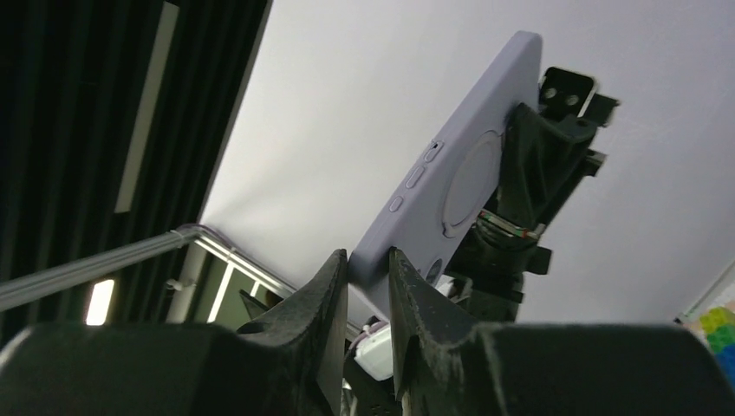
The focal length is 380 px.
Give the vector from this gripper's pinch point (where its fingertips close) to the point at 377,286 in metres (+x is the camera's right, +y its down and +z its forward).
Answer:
(0.003, 0.012, 0.005)

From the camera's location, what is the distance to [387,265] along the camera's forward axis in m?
0.15

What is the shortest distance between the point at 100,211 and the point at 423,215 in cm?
239.9

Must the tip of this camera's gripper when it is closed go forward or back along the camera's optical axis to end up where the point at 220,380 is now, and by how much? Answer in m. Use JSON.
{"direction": "back", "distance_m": 0.110}

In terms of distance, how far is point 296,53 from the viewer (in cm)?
77.3

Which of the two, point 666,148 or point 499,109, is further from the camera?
point 666,148

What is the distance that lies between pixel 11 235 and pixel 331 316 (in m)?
2.27

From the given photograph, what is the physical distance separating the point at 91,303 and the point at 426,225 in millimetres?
2833

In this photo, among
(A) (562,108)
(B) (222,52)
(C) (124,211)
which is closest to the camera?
(A) (562,108)

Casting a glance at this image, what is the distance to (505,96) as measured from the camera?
6.86 inches

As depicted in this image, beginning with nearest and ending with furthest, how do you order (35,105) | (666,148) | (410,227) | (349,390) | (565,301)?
(410,227), (349,390), (666,148), (565,301), (35,105)

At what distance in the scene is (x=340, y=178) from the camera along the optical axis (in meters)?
0.80

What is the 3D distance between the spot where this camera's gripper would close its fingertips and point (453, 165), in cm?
5.5

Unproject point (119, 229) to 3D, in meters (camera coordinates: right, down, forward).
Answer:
(-1.485, 0.100, 2.190)

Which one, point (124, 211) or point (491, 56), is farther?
point (124, 211)

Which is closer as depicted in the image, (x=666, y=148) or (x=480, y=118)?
(x=480, y=118)

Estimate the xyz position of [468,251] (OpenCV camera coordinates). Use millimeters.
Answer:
(93, 38, 357)

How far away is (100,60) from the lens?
1.70 m

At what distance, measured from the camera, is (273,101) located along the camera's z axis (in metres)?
0.81

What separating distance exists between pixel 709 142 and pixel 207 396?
2.583 feet

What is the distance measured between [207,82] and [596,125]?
7.743 feet

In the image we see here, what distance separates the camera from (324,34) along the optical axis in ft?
2.45

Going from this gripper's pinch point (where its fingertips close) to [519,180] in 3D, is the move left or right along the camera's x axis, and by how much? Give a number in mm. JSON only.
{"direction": "right", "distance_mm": 85}

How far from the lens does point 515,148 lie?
0.645 feet

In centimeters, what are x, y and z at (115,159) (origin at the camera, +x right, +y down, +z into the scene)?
(-133.9, -27.5, 194.7)

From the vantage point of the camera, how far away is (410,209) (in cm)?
15.2

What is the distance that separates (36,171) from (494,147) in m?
2.18
